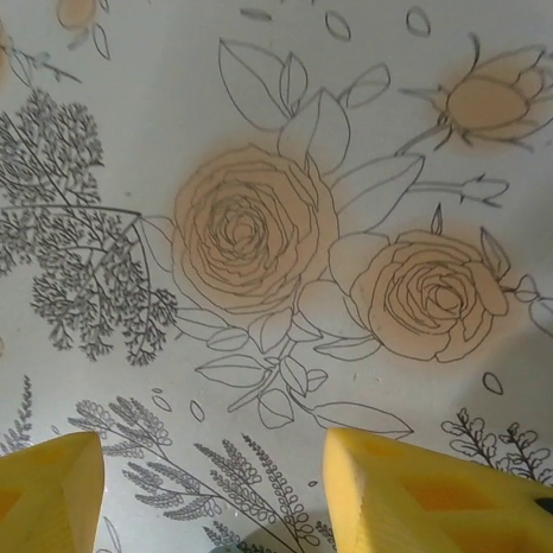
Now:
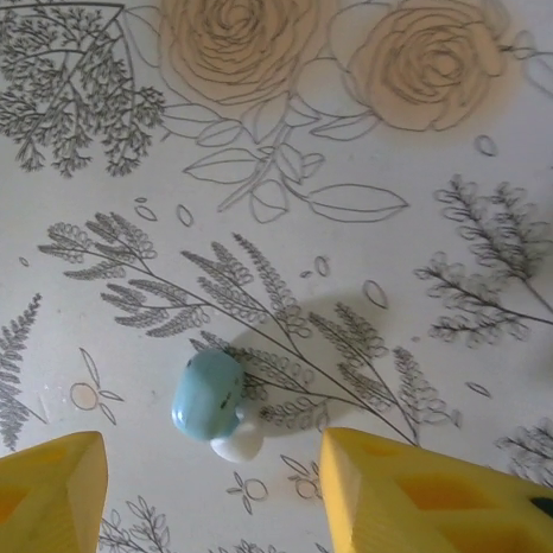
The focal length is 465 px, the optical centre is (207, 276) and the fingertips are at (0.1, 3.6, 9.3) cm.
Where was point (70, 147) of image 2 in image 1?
[95, 334]
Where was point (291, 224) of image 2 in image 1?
[297, 434]
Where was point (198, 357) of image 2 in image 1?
[214, 549]
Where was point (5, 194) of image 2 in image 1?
[39, 367]
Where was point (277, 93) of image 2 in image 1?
[281, 308]
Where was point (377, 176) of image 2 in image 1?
[382, 399]
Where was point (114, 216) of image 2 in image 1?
[134, 402]
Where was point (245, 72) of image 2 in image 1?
[250, 286]
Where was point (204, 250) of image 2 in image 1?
[215, 446]
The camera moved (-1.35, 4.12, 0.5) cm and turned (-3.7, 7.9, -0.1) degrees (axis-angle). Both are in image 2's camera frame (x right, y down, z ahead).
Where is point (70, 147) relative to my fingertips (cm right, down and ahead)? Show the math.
In image 1: (95, 334)
Lens distortion: small
Without the rotation = (95, 334) rotated by (3.7, -7.9, 0.1) degrees = (25, 305)
Disparity in y = 305 - 147 = 158 px
Pixels from centre = 305 - 276 = 29 px
Depth = (focal length * move down - pixels from centre * move ahead) / disparity = (465 * 4.12 - 29 * 0.5) / 158 = (1915.8 - 14.5) / 158 = 1901.3 / 158 = 12.0 cm
Right of the camera = (x - centre x) * depth / focal length = (70 - 207) * 12.0 / 465 = -3.5 cm
Down from the camera = (y - centre y) * depth / focal length = (147 - 276) * 12.0 / 465 = -3.3 cm
From the fingertips = (right, down, depth) - fingertips = (-3.5, -3.3, 12.0) - (0.1, 3.6, 9.3) = (-3.6, -6.9, 2.7) cm
If I closed now, would that point be between the fingertips? no
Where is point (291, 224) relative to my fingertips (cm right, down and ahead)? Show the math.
In image 1: (297, 434)
Lens distortion: small
Without the rotation = (297, 434) rotated by (3.7, -7.9, 0.1) degrees = (230, 399)
Disparity in y = 399 - 224 = 175 px
Pixels from centre = 399 - 276 = 123 px
Depth = (focal length * move down - pixels from centre * move ahead) / disparity = (465 * 4.12 - 123 * 0.5) / 175 = (1915.8 - 61.5) / 175 = 1854.3 / 175 = 10.6 cm
Right of the camera = (x - centre x) * depth / focal length = (291 - 207) * 10.6 / 465 = 1.9 cm
Down from the camera = (y - centre y) * depth / focal length = (224 - 276) * 10.6 / 465 = -1.2 cm
From the fingertips = (right, down, depth) - fingertips = (1.9, -1.2, 10.6) - (0.1, 3.6, 9.3) = (1.8, -4.8, 1.3) cm
If I closed now, would that point be between the fingertips? no
